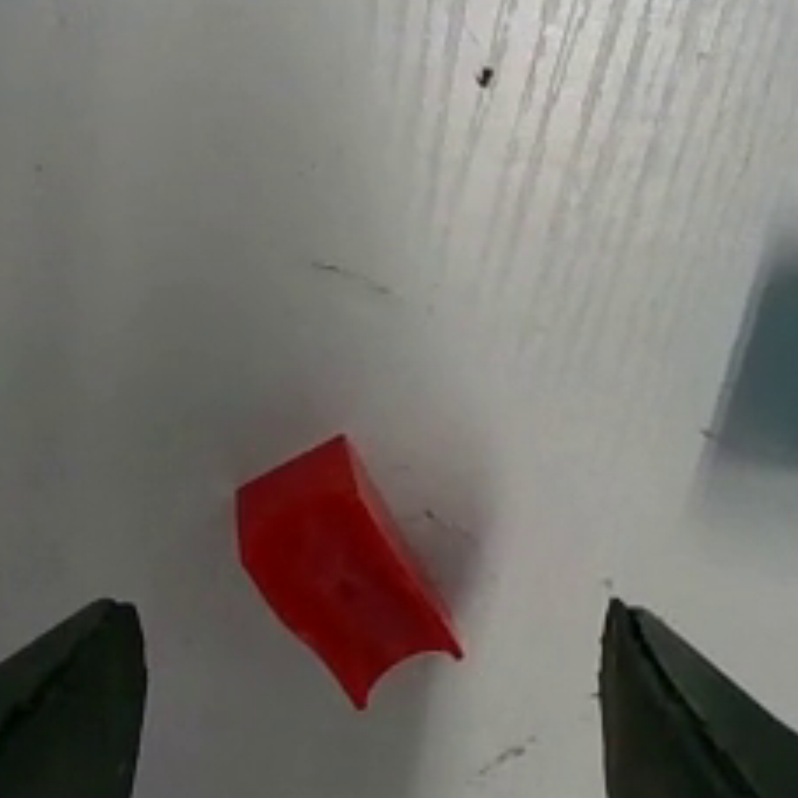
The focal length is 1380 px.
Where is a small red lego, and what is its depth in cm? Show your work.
Pixel: (327, 558)
Edges: (277, 469), (391, 666)
Size in the image = sqrt((391 - 277)^2 + (666 - 469)^2) = 228 px
True size ≈ 2.8 cm
Depth = focal length * true size / size in the image = 1380 * 2.8 / 228 = 16.9 cm
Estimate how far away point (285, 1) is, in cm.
14.7
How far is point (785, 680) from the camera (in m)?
0.20
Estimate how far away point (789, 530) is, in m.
0.18
